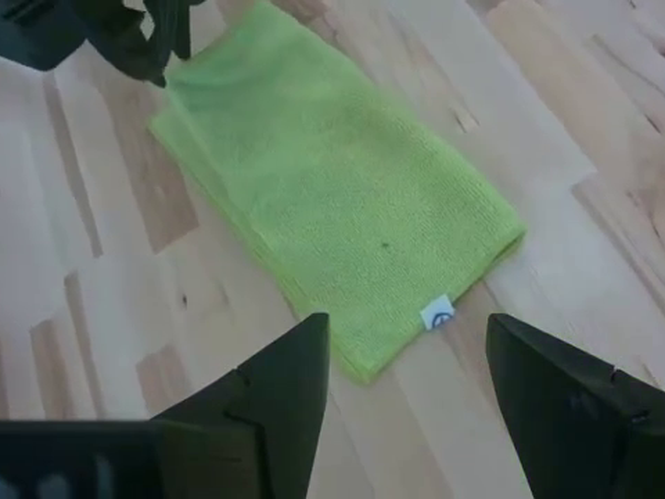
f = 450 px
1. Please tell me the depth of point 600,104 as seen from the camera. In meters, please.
0.28 m.
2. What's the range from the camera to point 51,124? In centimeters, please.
45 cm.
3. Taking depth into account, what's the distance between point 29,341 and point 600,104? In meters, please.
0.47 m.
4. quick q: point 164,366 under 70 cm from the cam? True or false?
True.
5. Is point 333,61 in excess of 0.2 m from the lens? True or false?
True.
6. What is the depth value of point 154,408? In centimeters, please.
34 cm.
